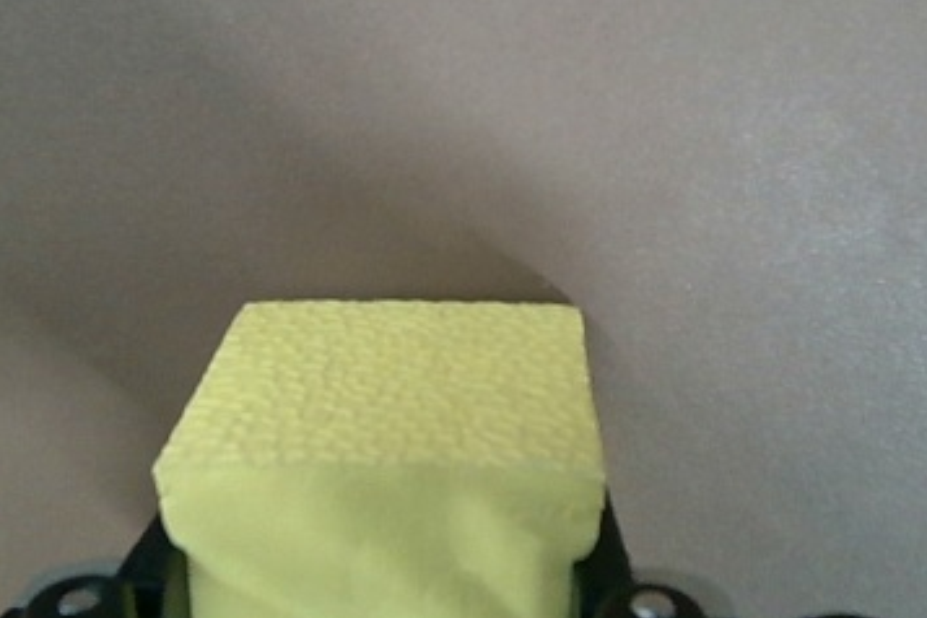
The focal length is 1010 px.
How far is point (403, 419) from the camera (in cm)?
13.6
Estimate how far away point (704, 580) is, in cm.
18.9
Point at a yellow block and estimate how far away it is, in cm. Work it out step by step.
Pixel: (383, 468)
Edge pixels: (175, 541), (593, 541)
Span in pixels = 593 - 175 = 418 px
Real span ~ 5.4 cm
Distance = focal length * real span / span in pixels = 1010 * 5.4 / 418 = 13.0 cm
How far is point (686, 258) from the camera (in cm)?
17.8
